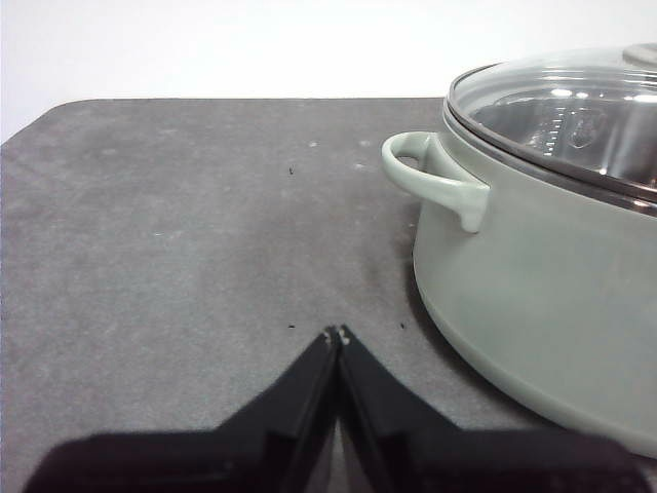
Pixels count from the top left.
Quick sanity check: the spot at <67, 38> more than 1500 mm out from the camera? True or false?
false
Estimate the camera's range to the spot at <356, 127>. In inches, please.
The camera is 24.4 in from the spot at <356, 127>.
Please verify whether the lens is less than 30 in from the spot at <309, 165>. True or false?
true
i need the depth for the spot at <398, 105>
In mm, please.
I'd estimate 704 mm.
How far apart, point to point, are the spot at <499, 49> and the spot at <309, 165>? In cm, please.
About 41.0 cm apart.
